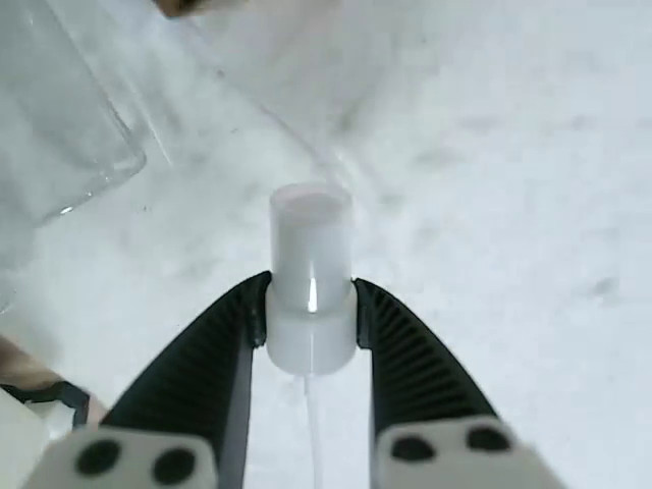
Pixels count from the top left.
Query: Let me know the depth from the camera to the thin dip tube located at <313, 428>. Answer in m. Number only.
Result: 0.216
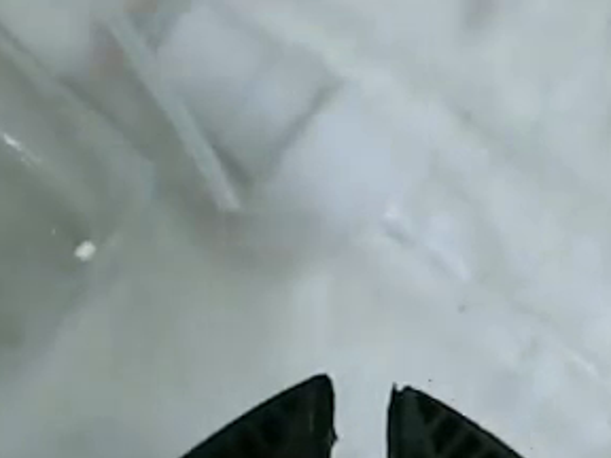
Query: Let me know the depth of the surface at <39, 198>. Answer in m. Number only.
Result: 0.156
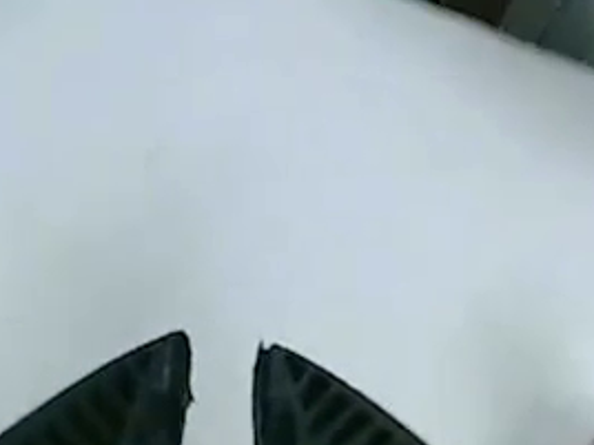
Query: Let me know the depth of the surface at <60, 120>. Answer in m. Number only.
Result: 0.500
